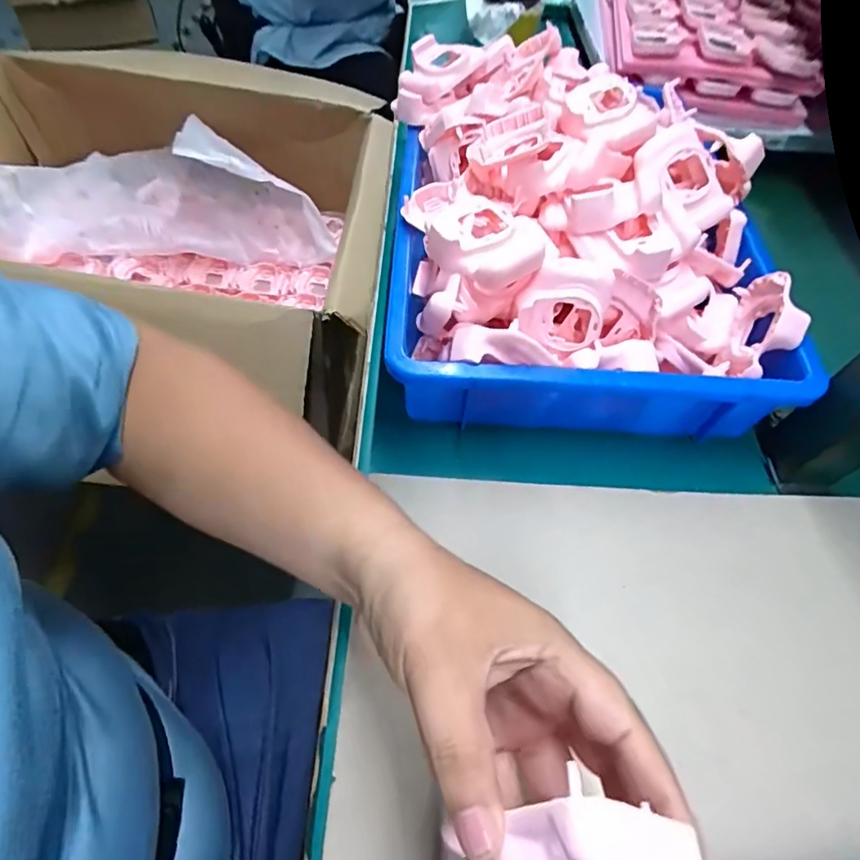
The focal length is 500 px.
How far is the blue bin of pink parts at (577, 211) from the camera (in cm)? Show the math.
Opposite edges: (385, 357), (818, 357)
Physical span: about 35.6 cm
Span in pixels = 818 - 385 = 433 px
Distance = focal length * physical span / span in pixels = 500 * 35.6 / 433 = 41.1 cm
